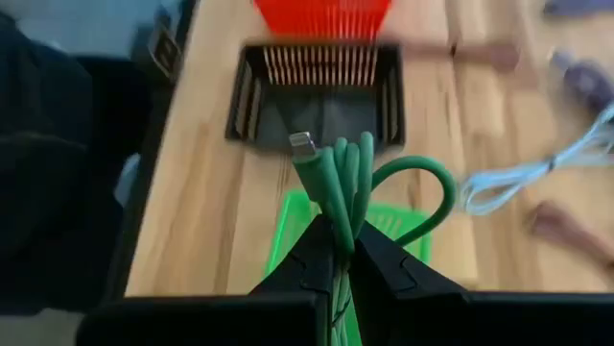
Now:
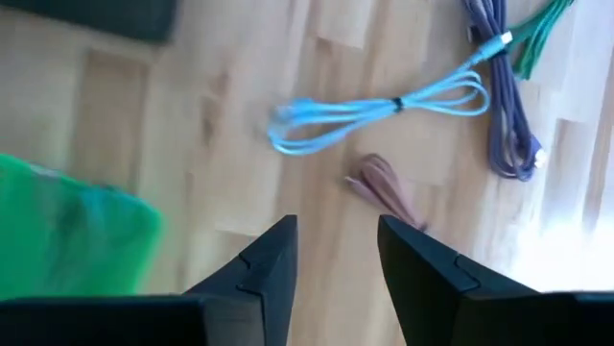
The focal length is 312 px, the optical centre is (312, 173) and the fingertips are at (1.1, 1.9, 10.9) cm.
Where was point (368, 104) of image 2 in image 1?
[527, 168]
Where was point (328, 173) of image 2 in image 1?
[510, 224]
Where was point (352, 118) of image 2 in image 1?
[517, 180]
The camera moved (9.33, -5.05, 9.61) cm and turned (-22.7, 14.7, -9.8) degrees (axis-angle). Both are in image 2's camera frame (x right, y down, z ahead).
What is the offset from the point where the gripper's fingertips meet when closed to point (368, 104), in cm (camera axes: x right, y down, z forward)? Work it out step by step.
Match in image 1: (527, 168)
Lens distortion: small
With the camera's turn undone = (527, 168) rotated by (22.7, -14.7, 9.8) degrees = (442, 75)
Parallax in x = 442 − 368 = 74 px
Pixels from centre = 442 − 312 = 130 px
Depth = (focal length × move right − pixels from centre × move ahead) ÷ parallax = (312 × 9.33 − 130 × 9.61) ÷ 74 = (2910.96 − 1249.3) ÷ 74 = 1661.66 ÷ 74 = 22.5 cm
Right of the camera = (x − centre x) × depth ÷ focal length = (368 − 312) × 22.5 ÷ 312 = 4.0 cm
Down from the camera = (y − centre y) × depth ÷ focal length = (104 − 173) × 22.5 ÷ 312 = -5.0 cm
Offset = (right, down, depth) − fingertips = (4.0, -5.0, 22.5) − (1.1, 1.9, 10.9) = (2.9, -6.9, 11.6) cm
Would closing now pinch that exact spot? no
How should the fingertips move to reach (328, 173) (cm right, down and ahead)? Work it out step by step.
Match in image 1: (510, 224)
Lens distortion: small
With the camera's turn undone = (510, 224) rotated by (22.7, -14.7, 9.8) degrees = (411, 123)
Parallax in x = 411 − 328 = 83 px
Pixels from centre = 411 − 312 = 99 px
Depth = (focal length × move right − pixels from centre × move ahead) ÷ parallax = (312 × 9.33 − 99 × 9.61) ÷ 83 = (2910.96 − 951.39) ÷ 83 = 1959.57 ÷ 83 = 23.6 cm
Right of the camera = (x − centre x) × depth ÷ focal length = (328 − 312) × 23.6 ÷ 312 = 1.2 cm
Down from the camera = (y − centre y) × depth ÷ focal length = (173 − 173) × 23.6 ÷ 312 = 0.0 cm
Offset = (right, down, depth) − fingertips = (1.2, 0.0, 23.6) − (1.1, 1.9, 10.9) = (0.1, -1.9, 12.7) cm
Would closing now pinch that exact spot? no
